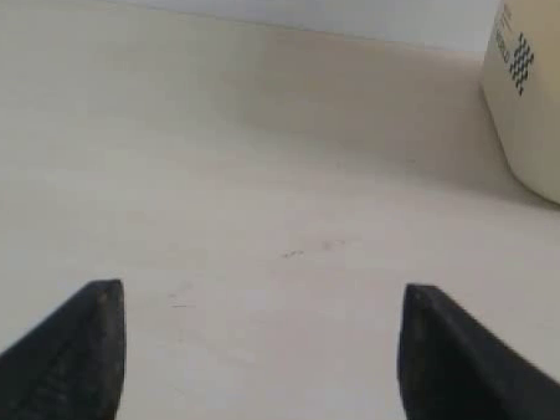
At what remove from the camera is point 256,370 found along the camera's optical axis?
0.319 metres

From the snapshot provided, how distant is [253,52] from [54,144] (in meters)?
0.235

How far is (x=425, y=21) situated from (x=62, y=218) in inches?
17.33

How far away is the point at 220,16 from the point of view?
2.190 ft

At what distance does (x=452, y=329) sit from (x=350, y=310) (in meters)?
0.260

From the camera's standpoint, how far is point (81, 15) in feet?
2.067

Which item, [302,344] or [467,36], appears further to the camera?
[467,36]

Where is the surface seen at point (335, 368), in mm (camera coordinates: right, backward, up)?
(29, -325, -81)

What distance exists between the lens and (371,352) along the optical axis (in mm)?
335

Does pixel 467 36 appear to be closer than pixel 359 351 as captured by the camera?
No

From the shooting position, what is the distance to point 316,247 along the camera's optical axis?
0.392m

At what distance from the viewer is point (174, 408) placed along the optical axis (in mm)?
299

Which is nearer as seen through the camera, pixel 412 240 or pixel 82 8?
pixel 412 240

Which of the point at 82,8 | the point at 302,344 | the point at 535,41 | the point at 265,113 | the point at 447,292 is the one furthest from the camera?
the point at 82,8

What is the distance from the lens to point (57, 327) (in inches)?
3.74

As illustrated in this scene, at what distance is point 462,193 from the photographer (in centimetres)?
45.3

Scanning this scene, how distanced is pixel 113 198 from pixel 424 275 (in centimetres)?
20.8

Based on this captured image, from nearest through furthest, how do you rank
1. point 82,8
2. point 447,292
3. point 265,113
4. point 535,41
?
point 447,292, point 535,41, point 265,113, point 82,8

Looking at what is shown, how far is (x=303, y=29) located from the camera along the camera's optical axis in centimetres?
66.1

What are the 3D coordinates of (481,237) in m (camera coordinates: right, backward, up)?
(0.134, -0.416, -0.018)

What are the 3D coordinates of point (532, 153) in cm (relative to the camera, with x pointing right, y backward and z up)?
(18.1, -44.5, 4.1)

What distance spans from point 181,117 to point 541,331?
0.302 m

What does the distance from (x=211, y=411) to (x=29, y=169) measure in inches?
8.90
